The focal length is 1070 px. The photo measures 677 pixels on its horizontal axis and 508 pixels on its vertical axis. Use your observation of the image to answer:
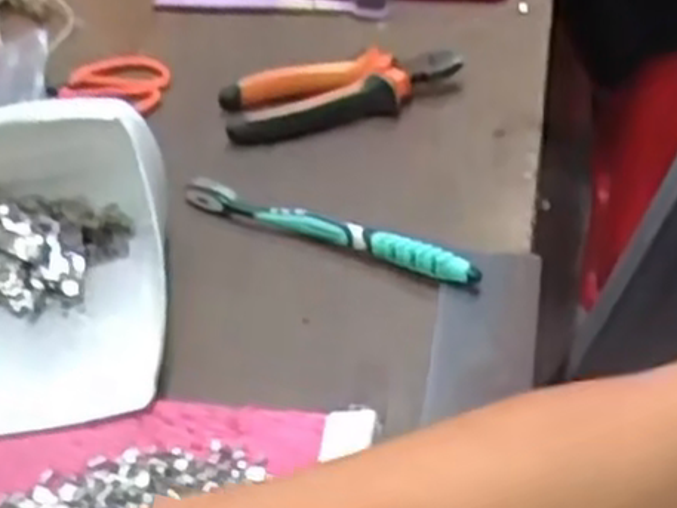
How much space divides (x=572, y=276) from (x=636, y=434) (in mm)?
1231

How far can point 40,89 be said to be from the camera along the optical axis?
2.380 feet

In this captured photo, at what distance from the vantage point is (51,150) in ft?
1.913

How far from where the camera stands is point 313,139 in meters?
0.660

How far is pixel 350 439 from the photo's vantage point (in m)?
0.486

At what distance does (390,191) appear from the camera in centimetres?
62.3

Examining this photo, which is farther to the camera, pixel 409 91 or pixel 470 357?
pixel 409 91

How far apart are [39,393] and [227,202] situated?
16.1 centimetres

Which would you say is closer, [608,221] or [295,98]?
[295,98]

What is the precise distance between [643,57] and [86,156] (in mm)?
1001

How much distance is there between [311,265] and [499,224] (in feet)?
0.360

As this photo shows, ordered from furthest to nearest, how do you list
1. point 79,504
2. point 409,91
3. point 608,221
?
point 608,221 → point 409,91 → point 79,504

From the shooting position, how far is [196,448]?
19.02 inches

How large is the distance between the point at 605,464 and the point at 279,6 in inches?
20.87

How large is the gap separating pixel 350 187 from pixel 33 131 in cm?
18.3

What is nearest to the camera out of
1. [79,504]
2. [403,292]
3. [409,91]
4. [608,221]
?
[79,504]

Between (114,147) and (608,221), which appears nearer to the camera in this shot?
(114,147)

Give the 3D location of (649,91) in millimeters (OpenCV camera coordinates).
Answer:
(412, -216, 1462)

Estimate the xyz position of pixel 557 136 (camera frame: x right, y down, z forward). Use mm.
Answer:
(305, -163, 1523)

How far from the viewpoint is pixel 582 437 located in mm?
351

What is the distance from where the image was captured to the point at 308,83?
69.6cm

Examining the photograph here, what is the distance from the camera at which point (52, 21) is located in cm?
81.8

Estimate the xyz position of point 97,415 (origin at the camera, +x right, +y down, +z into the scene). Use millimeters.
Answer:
(-116, 77, 504)
